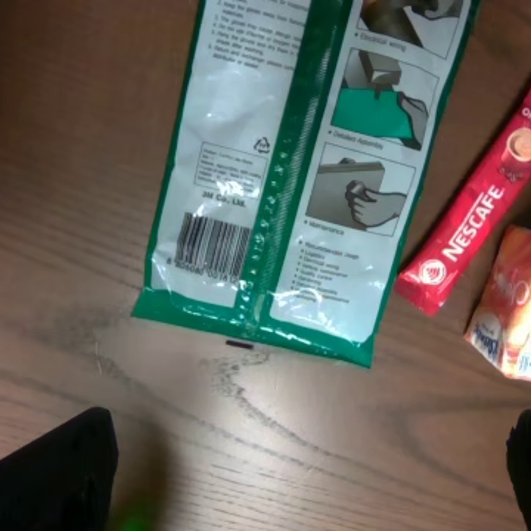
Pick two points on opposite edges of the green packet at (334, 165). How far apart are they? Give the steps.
Actual size: about 13.2 cm
Edge pixels: (175, 131), (423, 184)
Apparent size = sqrt((423 - 175)^2 + (184 - 131)^2) = 254 px
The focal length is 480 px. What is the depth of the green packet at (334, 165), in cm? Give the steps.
Distance from the camera = focal length * actual size / apparent size = 480 * 13.2 / 254 = 24.9 cm
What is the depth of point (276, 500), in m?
0.312
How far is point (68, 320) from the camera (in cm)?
27.5
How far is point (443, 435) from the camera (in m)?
0.307
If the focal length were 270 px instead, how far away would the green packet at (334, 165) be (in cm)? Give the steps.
Distance from the camera = focal length * actual size / apparent size = 270 * 13.2 / 254 = 14.0 cm
